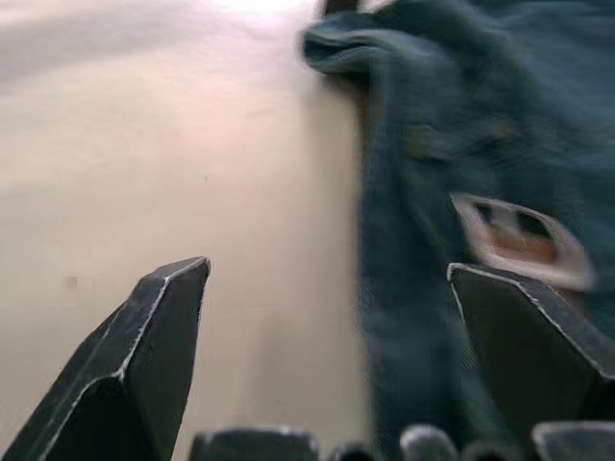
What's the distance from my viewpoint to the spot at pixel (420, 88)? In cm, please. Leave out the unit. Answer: 17.3
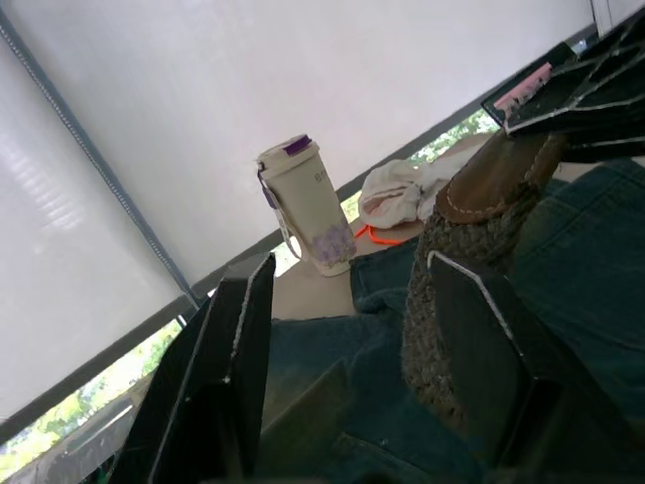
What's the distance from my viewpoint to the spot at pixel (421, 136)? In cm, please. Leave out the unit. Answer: 95.8
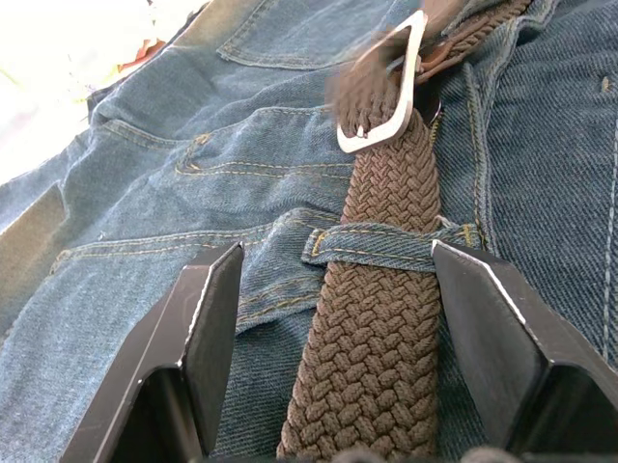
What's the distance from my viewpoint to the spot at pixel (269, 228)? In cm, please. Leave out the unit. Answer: 15.1
